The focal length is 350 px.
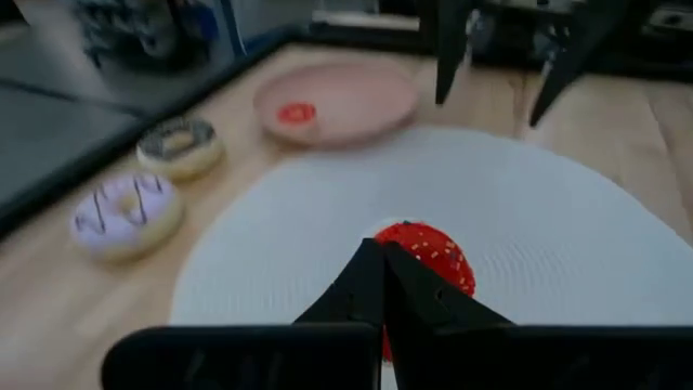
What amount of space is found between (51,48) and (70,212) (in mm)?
4112

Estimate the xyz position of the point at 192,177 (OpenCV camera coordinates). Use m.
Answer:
(-0.154, -0.021, 0.341)

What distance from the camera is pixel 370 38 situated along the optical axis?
573 mm

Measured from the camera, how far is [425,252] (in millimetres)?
117

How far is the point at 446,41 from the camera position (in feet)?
0.589

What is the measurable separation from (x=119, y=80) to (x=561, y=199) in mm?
3196

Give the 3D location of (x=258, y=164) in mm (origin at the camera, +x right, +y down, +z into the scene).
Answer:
(-93, -35, 358)

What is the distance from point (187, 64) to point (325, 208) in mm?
3043

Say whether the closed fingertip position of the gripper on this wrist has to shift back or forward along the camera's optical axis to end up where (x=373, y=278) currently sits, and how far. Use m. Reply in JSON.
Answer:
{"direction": "back", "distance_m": 0.031}

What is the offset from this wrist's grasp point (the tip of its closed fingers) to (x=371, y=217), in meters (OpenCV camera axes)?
(0.008, -0.004, 0.183)

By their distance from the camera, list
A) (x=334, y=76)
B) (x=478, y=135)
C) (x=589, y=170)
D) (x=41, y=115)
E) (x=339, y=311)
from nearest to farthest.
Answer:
1. (x=339, y=311)
2. (x=589, y=170)
3. (x=478, y=135)
4. (x=334, y=76)
5. (x=41, y=115)

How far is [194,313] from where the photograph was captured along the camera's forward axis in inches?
9.19

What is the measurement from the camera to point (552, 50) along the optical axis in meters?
0.469

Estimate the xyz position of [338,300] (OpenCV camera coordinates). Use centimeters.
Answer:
(-0.2, 2.0, 6.8)

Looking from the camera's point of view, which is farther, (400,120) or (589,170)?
(400,120)

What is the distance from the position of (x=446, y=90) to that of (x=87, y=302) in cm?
27.8

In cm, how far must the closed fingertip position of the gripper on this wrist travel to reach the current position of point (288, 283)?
15.4

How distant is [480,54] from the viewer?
50.0 cm

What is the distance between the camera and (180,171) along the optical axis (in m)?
0.331

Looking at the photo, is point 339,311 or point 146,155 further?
point 146,155

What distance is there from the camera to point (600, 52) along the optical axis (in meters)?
0.172

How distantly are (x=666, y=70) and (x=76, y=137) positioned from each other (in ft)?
8.651

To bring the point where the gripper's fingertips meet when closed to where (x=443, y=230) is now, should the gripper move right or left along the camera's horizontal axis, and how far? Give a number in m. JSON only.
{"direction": "right", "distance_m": 0.064}

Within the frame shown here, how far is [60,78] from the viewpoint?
2.745m

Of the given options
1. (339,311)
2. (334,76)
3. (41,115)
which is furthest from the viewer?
(41,115)

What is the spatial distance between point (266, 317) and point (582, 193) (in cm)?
27.5

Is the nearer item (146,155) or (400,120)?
(146,155)
